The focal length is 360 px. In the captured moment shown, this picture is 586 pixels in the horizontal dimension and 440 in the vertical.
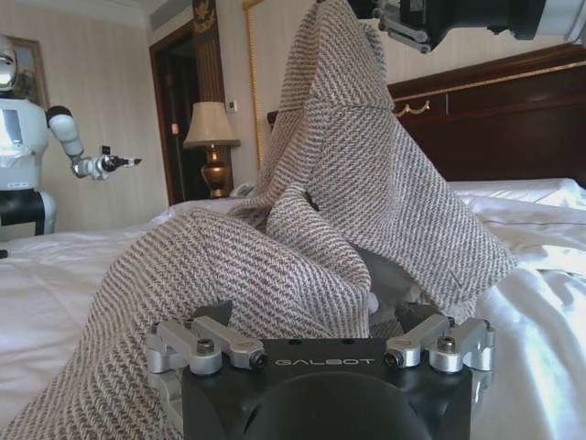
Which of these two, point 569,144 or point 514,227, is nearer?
point 514,227

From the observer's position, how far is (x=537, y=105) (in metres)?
1.474

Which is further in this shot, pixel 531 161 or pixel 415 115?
pixel 415 115

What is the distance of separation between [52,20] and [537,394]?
157.63 inches

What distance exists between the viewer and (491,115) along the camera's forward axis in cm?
159.2

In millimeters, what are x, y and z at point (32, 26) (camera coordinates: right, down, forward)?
(-2152, -1632, 2932)

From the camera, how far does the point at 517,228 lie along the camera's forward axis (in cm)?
75.1

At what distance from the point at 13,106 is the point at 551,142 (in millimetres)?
2205

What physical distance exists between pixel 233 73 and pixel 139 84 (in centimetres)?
134.0

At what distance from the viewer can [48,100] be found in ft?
9.980

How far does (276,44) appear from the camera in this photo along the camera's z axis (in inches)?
96.25

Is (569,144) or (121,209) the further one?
(121,209)

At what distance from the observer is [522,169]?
155.1 cm

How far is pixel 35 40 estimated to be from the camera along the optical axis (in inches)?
115.60

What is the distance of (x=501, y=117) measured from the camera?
156.9cm

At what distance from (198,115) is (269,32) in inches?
30.03

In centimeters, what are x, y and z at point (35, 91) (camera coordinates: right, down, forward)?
(-215.1, -111.0, 295.6)

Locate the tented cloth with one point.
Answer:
[366,174]
